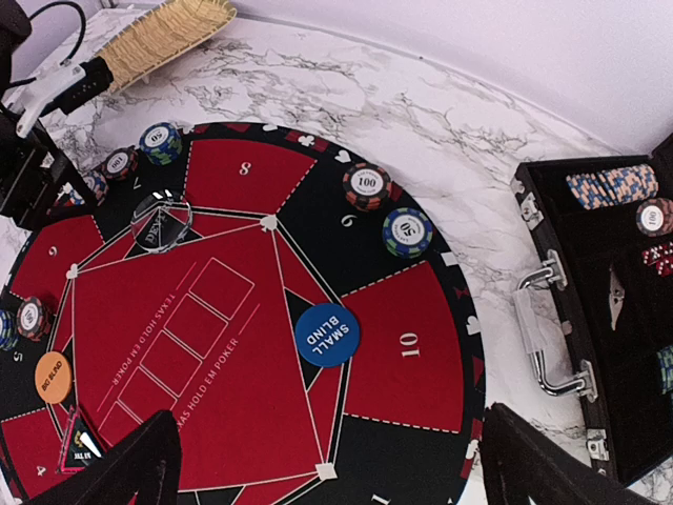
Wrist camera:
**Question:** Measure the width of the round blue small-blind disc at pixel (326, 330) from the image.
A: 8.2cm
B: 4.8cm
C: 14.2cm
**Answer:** B

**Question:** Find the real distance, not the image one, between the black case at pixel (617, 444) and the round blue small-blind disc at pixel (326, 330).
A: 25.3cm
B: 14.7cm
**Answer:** A

